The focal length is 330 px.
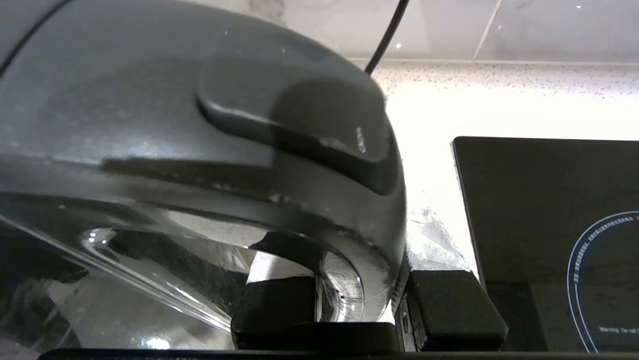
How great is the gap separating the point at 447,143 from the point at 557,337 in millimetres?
197

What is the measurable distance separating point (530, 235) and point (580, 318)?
7.2 centimetres

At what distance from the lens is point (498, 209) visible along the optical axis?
306 mm

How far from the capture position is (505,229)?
0.296 meters

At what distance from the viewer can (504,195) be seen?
0.313 metres

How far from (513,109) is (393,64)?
14.2cm

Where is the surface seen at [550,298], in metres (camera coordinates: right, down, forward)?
(0.189, 0.094, 0.265)

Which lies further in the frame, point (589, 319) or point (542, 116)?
point (542, 116)

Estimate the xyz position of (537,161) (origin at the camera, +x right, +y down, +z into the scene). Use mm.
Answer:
(221, -23, 328)

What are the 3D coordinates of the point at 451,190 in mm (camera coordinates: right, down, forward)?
(131, 6, 328)

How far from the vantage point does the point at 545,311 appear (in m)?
0.260

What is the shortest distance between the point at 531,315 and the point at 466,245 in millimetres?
72

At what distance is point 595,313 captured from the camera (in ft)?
0.845

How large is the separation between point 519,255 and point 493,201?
54 millimetres

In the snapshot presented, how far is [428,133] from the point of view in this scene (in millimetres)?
354

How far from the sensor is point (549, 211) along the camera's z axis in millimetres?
303

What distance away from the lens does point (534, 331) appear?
25.2 centimetres

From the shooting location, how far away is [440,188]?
12.98 inches

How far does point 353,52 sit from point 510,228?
26.2 cm
